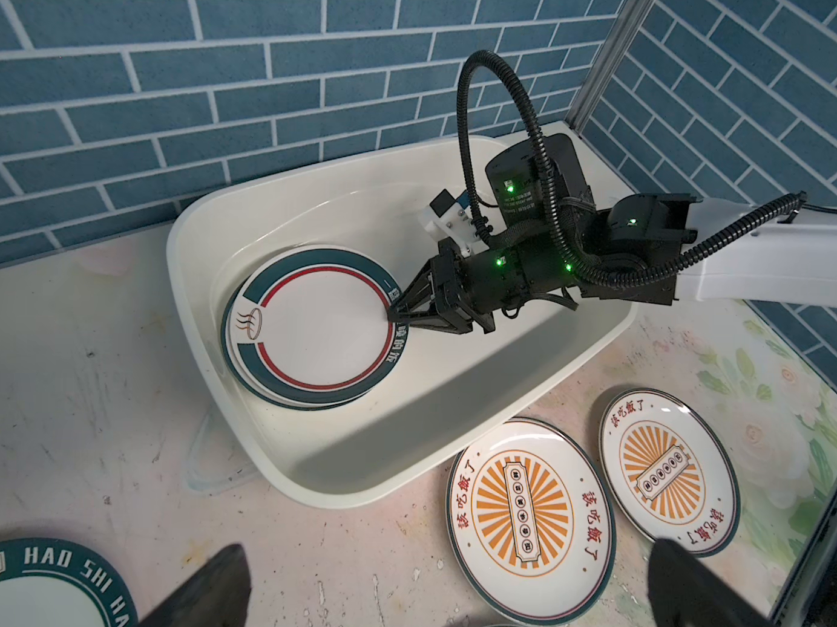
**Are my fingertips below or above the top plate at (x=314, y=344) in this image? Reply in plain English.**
In the image, the fingertips are below the top plate at (x=314, y=344).

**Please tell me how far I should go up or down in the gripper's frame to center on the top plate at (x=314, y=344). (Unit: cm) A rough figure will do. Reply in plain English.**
In the gripper's frame, the vertical correction needed to align with the top plate at (x=314, y=344) is 12 cm down.

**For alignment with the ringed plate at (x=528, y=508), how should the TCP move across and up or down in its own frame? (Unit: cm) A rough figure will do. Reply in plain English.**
The sideways and vertical offset from the gripper's axis to the ringed plate at (x=528, y=508) is 9 cm to the right and 26 cm down.

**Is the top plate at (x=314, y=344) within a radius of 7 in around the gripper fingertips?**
no

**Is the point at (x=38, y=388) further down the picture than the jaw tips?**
No.

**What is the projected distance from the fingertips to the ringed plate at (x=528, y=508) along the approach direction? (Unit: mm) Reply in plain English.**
The ringed plate at (x=528, y=508) lies ahead of the gripper tips, along the gripper axis, by 235 mm.

